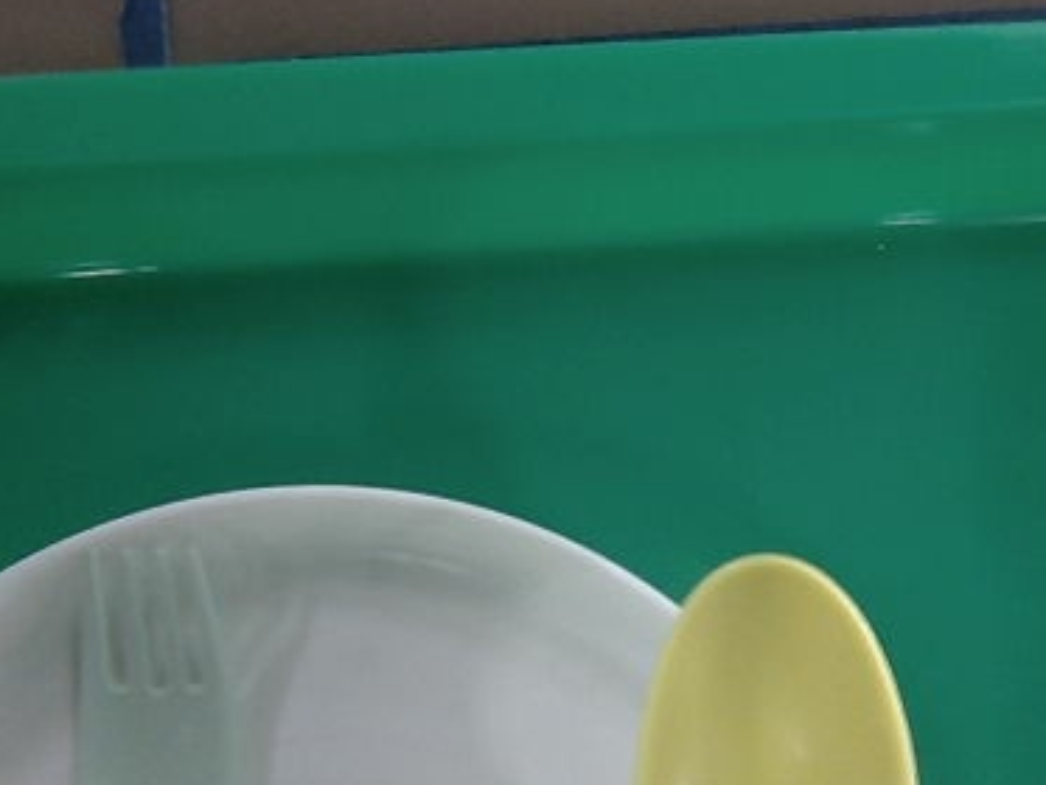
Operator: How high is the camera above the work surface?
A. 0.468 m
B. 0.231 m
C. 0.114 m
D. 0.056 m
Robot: B
